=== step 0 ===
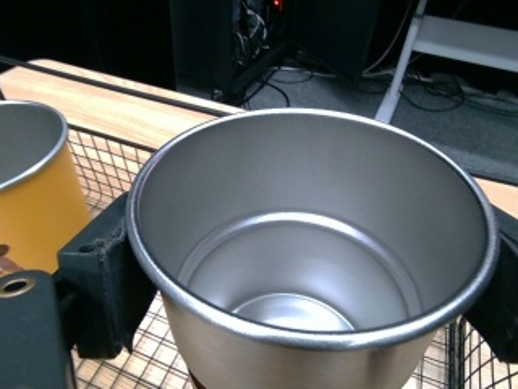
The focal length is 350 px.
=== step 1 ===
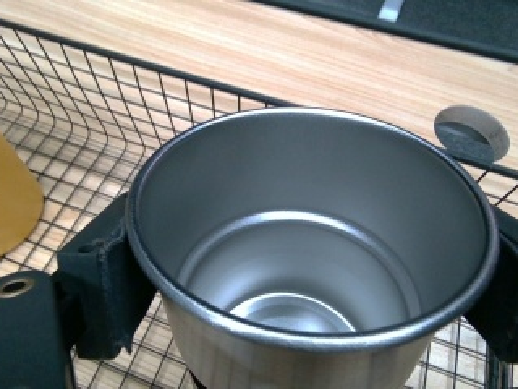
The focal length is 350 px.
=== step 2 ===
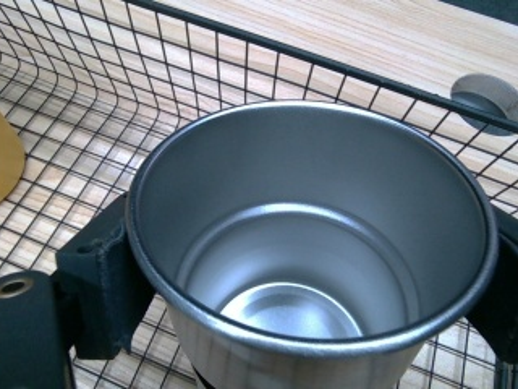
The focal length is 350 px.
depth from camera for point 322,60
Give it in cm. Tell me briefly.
Estimated at 12.7 centimetres.

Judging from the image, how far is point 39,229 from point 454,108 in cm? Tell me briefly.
18.6 centimetres or so.

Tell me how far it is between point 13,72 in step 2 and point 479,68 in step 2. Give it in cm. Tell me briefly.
Somewhere around 29.4 centimetres.

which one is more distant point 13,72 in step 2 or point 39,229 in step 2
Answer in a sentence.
That's point 13,72 in step 2.

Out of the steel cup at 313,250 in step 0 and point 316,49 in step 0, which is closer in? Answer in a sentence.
The nearer one is the steel cup at 313,250 in step 0.

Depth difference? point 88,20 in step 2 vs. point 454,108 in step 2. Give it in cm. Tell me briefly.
11.2 centimetres behind.

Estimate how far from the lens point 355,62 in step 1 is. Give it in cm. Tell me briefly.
About 26.5 centimetres from the camera.

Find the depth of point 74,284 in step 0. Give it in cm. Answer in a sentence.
It's about 6.6 centimetres away.

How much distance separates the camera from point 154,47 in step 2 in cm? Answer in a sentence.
The depth is 22.5 centimetres.

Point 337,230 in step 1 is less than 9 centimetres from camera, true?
no

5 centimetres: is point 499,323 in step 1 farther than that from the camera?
yes

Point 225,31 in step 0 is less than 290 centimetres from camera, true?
yes

